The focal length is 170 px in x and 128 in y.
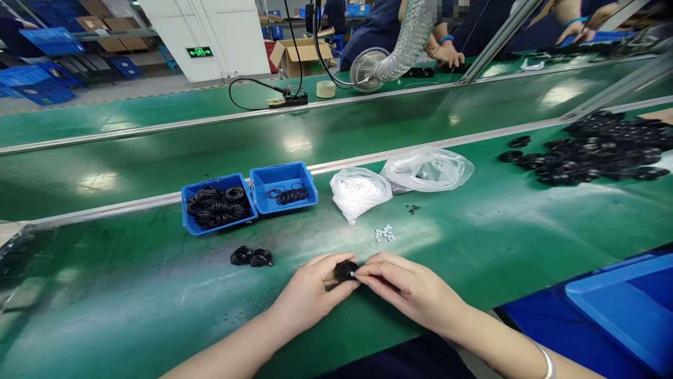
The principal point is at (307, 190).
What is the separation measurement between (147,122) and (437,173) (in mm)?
1024

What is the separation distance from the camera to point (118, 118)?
67.7 centimetres

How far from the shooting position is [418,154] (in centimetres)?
34.5

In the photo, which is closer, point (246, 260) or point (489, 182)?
point (246, 260)

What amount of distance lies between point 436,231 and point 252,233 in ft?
1.165

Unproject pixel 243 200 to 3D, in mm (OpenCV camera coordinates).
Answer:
(-128, 27, 335)

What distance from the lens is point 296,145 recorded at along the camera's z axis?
0.743m

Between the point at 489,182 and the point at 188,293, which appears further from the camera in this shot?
the point at 489,182

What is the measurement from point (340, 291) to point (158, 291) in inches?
11.50

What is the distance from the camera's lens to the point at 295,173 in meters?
0.409

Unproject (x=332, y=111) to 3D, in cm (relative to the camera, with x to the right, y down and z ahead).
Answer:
(10.5, -44.6, 71.4)

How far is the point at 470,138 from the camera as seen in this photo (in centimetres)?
50.5

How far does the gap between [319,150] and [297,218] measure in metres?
0.561

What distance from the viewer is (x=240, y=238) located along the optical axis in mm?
329

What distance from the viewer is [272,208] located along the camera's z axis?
1.206ft

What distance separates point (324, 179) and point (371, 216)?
15.3 centimetres

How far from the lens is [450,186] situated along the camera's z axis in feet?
1.098

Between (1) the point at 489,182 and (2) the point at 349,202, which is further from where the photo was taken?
(1) the point at 489,182

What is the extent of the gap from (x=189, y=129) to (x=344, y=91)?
2.187ft

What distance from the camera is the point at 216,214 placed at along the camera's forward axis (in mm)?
302

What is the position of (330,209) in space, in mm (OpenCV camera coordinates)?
(51, 55, 364)
